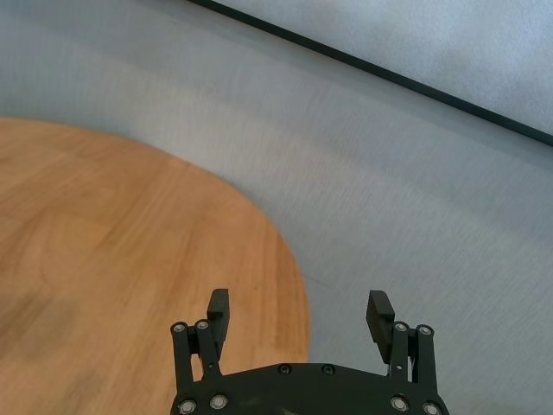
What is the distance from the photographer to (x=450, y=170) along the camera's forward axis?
1.611ft

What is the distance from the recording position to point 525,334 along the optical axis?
0.562m

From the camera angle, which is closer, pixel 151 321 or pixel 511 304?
pixel 151 321

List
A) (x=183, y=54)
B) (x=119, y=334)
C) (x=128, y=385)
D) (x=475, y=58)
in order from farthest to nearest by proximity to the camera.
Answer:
(x=183, y=54) → (x=475, y=58) → (x=119, y=334) → (x=128, y=385)

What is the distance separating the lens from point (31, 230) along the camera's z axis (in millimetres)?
340

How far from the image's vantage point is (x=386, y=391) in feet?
0.333

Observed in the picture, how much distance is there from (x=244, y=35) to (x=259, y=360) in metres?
0.432

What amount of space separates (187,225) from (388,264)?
341 millimetres

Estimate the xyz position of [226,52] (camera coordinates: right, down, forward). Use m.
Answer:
(-0.074, -0.235, 0.507)

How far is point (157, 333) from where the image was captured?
0.291 meters

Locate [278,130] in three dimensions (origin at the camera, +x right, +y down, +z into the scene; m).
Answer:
(0.003, -0.123, 0.535)

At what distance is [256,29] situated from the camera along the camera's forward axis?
48.4 centimetres

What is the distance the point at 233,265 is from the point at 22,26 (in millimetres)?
566

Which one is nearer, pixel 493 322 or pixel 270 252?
pixel 270 252

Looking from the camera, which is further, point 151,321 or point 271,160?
point 271,160

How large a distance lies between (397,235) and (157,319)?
1.298 feet

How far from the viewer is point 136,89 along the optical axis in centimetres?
56.8

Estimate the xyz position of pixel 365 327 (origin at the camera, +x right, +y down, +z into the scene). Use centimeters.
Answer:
(16.9, 22.2, 64.1)

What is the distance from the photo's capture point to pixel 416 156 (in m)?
0.496

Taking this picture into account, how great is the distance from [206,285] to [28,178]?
0.857 ft

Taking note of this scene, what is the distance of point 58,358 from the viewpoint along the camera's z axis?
0.246 m

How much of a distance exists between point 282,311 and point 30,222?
278mm

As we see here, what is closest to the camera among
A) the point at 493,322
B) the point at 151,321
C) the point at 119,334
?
the point at 119,334
